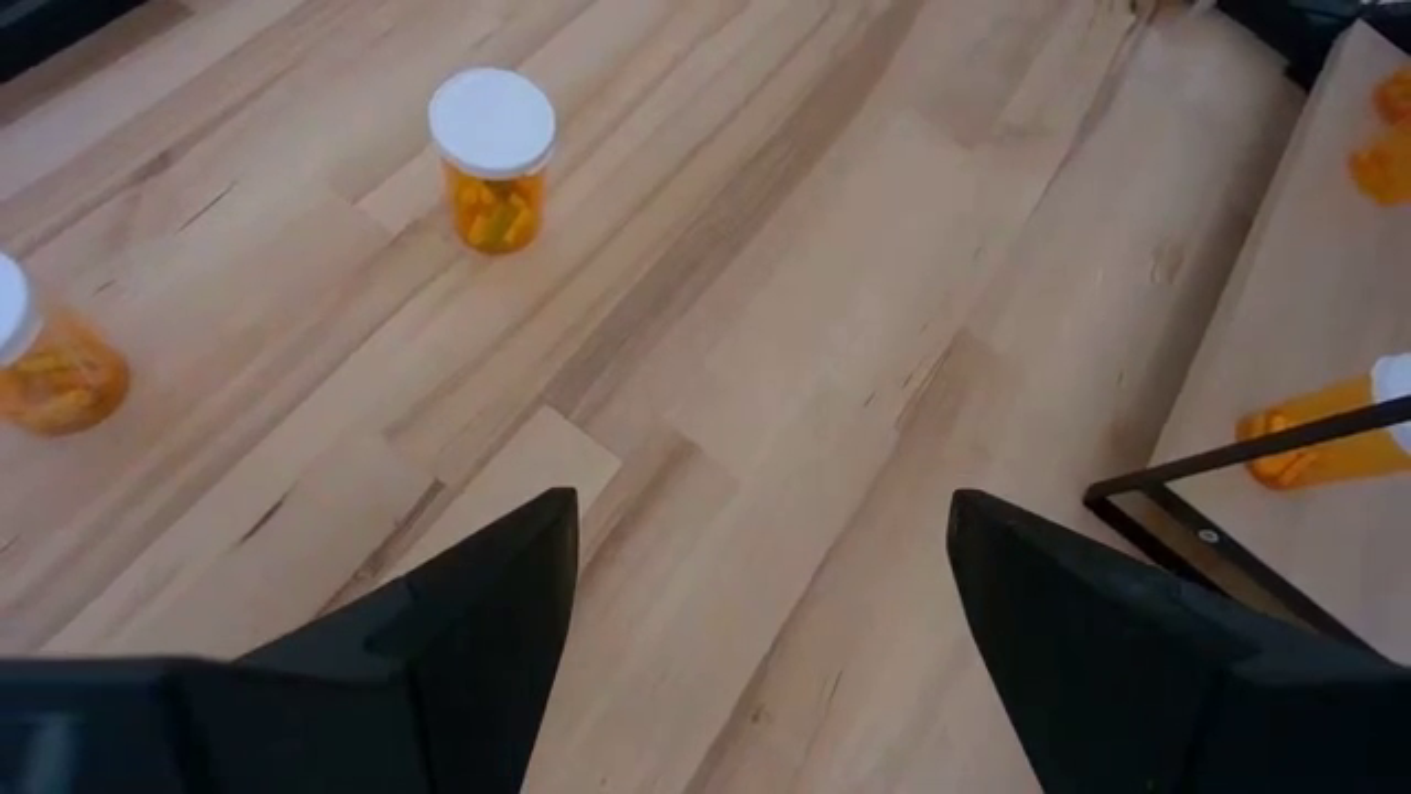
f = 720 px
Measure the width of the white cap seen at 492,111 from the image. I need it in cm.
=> 4.4 centimetres
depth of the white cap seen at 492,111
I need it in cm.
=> 26.4 centimetres
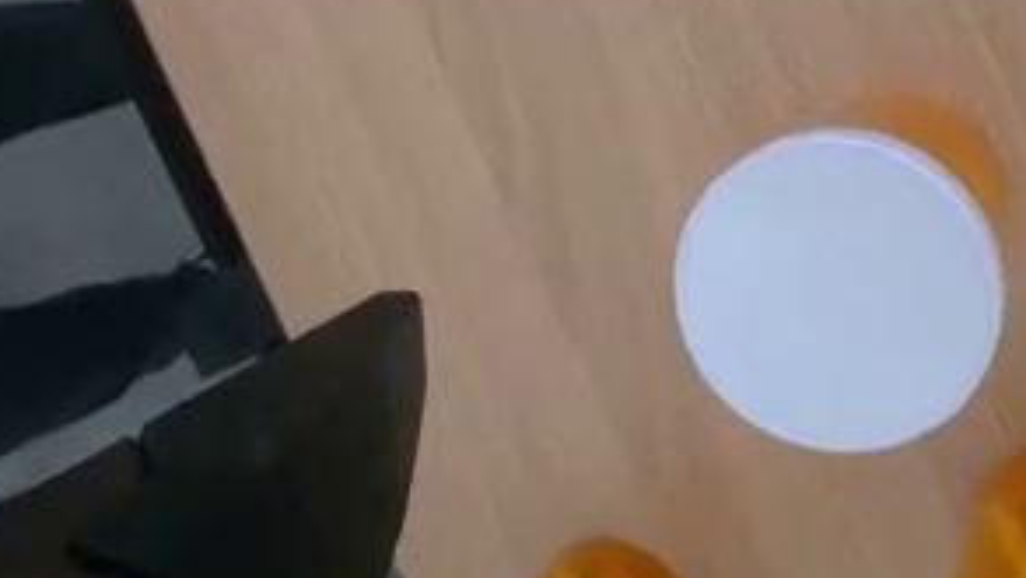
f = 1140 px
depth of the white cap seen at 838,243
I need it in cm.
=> 15.3 centimetres
